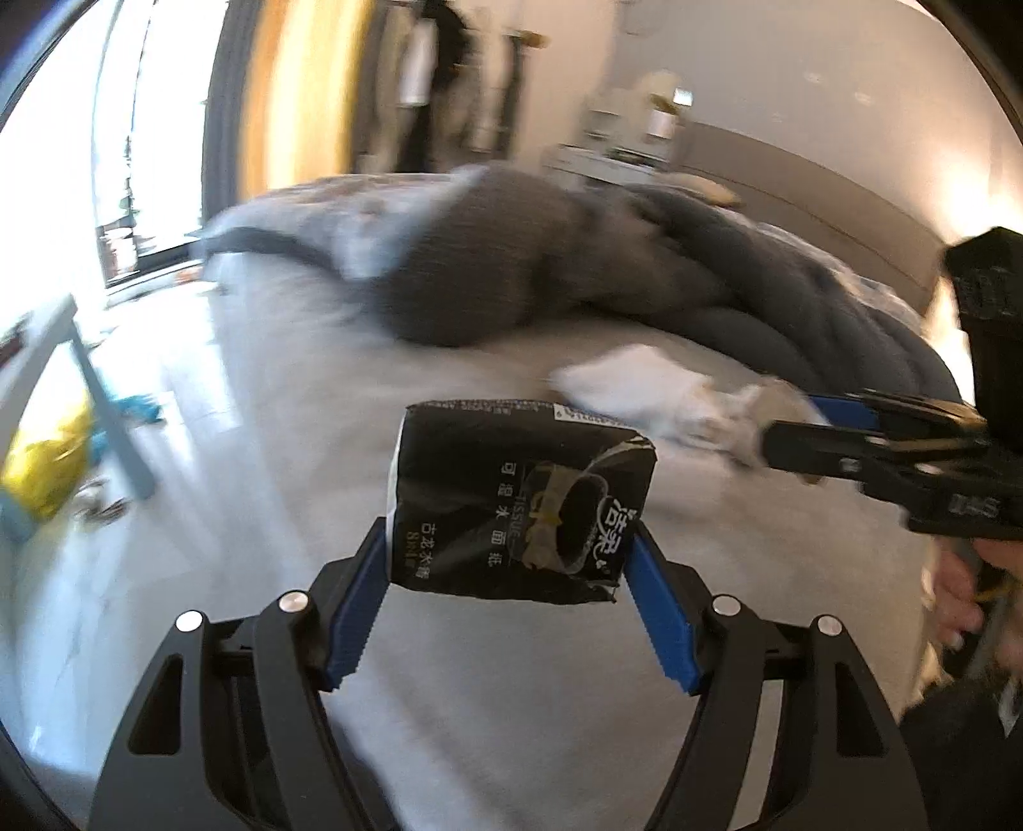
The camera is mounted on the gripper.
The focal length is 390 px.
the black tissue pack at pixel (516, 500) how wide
0.072 m
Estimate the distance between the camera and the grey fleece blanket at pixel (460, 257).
0.239 m
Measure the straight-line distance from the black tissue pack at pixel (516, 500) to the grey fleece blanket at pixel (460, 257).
0.189 m
